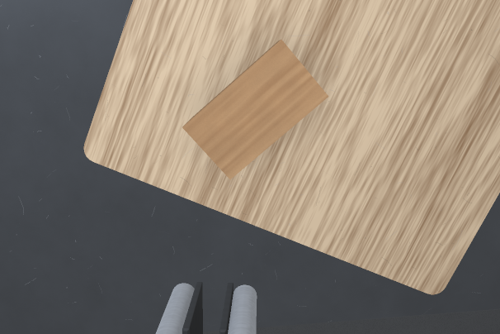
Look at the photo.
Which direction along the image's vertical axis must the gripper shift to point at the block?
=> Up
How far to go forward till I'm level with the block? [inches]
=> 9.5 inches
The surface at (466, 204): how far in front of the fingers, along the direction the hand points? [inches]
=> 11.5 inches
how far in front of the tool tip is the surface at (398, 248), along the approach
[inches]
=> 11.5 inches
